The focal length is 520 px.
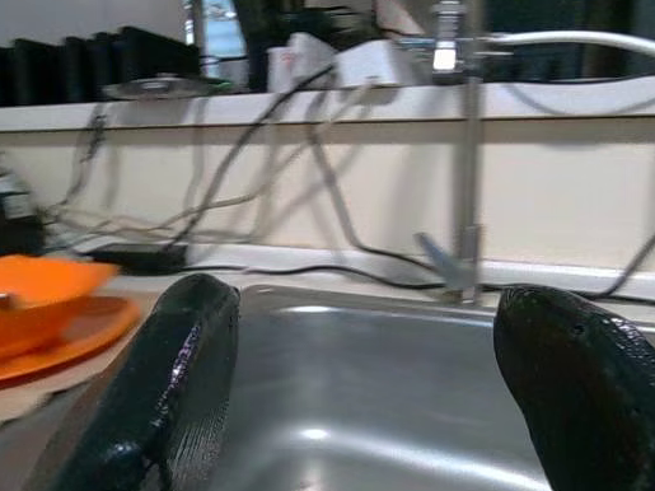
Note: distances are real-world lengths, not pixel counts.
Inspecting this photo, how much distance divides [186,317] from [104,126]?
0.76m

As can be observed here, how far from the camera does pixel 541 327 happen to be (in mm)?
84

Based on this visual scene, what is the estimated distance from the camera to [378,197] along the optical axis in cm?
63.1

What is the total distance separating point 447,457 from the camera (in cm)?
53.6

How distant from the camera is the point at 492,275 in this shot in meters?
0.59

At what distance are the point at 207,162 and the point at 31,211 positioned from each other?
332mm

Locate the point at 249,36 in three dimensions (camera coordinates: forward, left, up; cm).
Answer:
(69.8, 10.5, 28.4)

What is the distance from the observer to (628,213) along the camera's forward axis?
533 mm

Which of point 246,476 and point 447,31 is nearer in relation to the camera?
point 447,31

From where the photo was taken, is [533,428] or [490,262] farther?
[490,262]

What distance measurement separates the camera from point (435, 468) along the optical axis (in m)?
0.53

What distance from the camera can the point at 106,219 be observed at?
2.600 feet

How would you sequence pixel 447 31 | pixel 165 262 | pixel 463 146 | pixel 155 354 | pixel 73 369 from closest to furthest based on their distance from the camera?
pixel 155 354, pixel 447 31, pixel 73 369, pixel 463 146, pixel 165 262

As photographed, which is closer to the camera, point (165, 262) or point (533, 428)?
point (533, 428)

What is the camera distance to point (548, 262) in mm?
575

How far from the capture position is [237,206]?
70.2 centimetres

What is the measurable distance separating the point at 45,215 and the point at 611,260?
830 millimetres

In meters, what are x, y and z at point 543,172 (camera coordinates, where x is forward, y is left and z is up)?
(0.554, -0.236, 0.079)

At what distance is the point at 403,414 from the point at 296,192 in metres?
0.30

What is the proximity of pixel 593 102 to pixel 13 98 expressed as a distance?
2.943 feet

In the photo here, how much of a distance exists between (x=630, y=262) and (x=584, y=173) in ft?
0.36

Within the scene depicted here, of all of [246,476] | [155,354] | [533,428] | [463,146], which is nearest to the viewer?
[155,354]

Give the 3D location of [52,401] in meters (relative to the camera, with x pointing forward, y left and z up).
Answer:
(0.366, 0.201, -0.114)
